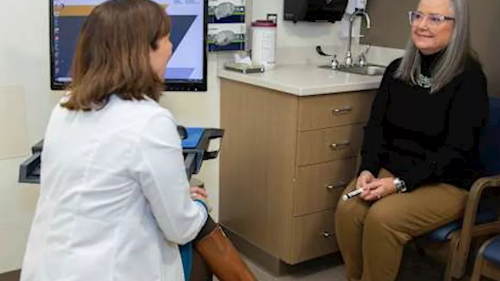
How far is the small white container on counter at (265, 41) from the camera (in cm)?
300.2
